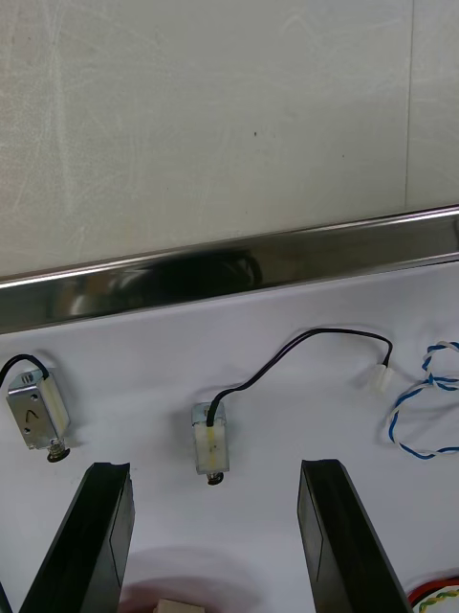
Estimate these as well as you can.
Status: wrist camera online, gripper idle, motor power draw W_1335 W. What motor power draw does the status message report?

The reported motor power draw is W_1335 W.

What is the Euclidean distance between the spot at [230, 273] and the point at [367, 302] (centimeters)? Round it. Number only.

6

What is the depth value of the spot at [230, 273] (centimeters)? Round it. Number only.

8

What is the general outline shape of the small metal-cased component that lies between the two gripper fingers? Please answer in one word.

Rectangular

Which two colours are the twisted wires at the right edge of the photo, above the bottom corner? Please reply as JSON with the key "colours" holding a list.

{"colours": ["blue", "white"]}

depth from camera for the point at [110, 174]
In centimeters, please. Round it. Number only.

10

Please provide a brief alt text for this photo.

Small wired components on a white surface beneath a gripper

